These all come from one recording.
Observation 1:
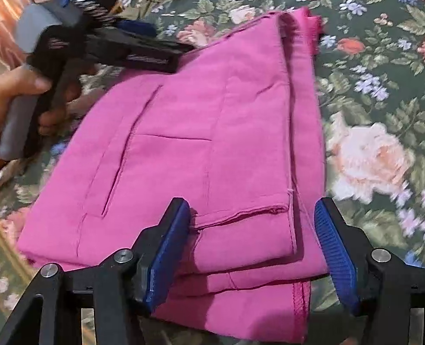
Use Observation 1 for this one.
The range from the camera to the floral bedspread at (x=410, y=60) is 157 mm.
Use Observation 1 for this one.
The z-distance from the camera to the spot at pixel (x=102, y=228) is 131 mm.
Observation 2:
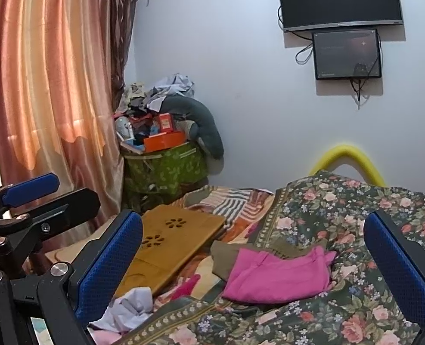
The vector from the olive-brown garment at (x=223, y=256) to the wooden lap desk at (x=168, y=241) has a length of 247 mm.
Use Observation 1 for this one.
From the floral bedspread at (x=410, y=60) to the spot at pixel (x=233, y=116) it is 158 mm.
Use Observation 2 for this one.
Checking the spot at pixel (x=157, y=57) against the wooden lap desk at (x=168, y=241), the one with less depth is the wooden lap desk at (x=168, y=241).
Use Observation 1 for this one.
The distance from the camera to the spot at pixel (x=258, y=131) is 135 mm.
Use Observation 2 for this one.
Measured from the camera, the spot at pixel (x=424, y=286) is 59 mm away.
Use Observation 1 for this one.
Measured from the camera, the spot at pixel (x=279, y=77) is 149 mm away.
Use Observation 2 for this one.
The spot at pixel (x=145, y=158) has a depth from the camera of 1704 mm.
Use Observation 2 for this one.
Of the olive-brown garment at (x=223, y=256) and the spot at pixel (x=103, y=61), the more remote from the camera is the spot at pixel (x=103, y=61).
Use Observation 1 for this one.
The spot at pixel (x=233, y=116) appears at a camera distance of 147 mm.
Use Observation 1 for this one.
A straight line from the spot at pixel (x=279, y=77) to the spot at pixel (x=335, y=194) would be 76 mm long.
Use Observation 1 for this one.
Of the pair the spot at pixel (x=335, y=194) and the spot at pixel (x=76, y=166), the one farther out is the spot at pixel (x=76, y=166).
